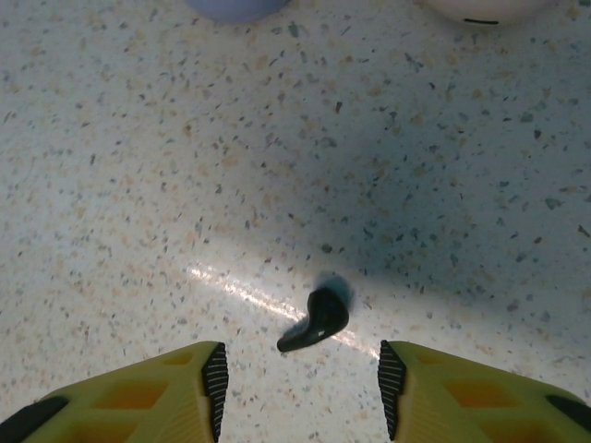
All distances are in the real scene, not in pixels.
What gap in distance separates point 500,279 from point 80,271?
0.169m

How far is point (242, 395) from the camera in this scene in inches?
5.87

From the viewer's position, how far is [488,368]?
72mm

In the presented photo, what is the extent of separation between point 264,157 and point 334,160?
25 millimetres

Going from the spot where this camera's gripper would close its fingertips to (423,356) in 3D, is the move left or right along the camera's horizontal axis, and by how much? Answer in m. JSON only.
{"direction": "right", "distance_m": 0.026}

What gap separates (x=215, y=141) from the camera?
13.3cm

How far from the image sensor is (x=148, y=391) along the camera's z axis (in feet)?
0.228

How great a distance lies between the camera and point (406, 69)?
112mm

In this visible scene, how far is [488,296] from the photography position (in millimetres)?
117

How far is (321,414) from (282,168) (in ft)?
0.316

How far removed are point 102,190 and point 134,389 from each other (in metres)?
0.107

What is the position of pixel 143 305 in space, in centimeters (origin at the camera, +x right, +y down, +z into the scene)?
(-6.6, 3.4, 15.5)

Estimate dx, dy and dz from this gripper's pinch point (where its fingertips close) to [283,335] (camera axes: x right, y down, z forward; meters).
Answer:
(-0.007, 0.008, 0.046)

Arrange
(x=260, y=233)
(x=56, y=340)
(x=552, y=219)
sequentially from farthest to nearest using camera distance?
1. (x=56, y=340)
2. (x=260, y=233)
3. (x=552, y=219)

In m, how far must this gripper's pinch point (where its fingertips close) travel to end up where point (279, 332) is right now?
0.048

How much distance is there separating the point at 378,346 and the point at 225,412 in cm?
7.3

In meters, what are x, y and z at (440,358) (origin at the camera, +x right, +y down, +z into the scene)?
(0.031, 0.029, 0.077)

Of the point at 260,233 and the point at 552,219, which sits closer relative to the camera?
the point at 552,219

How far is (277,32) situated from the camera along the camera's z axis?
0.395ft

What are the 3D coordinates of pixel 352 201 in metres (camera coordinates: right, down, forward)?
(0.019, -0.008, 0.123)

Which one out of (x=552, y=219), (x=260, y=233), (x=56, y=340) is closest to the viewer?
(x=552, y=219)

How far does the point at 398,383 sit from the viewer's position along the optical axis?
77mm

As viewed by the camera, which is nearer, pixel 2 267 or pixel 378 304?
pixel 378 304

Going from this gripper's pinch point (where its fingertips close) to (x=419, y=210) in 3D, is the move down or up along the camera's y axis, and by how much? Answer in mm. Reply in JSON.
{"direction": "up", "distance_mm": 39}

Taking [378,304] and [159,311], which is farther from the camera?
[159,311]

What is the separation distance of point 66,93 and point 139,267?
7.8 cm

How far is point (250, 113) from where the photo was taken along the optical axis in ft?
0.419
